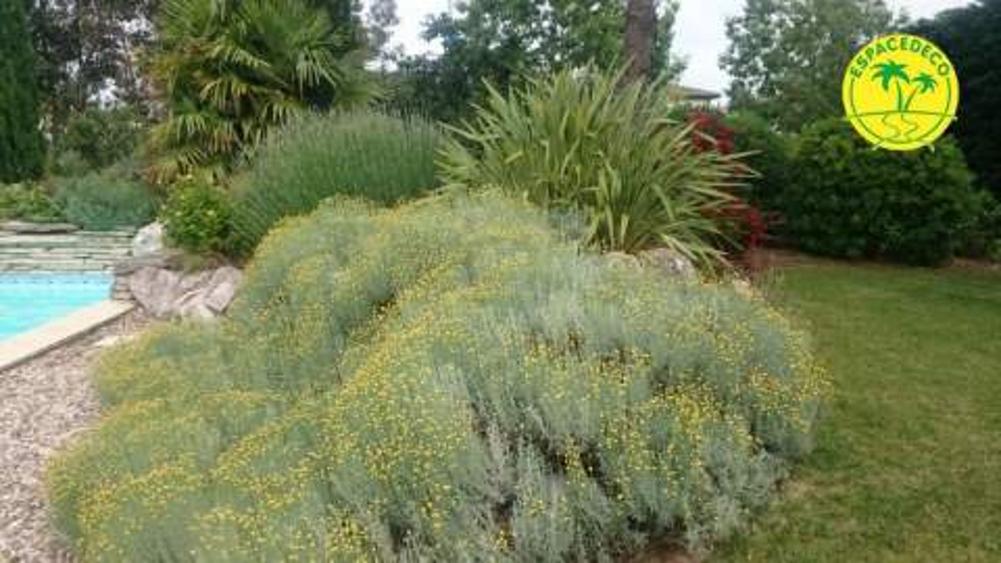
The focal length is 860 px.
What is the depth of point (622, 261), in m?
4.389
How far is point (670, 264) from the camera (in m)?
5.285
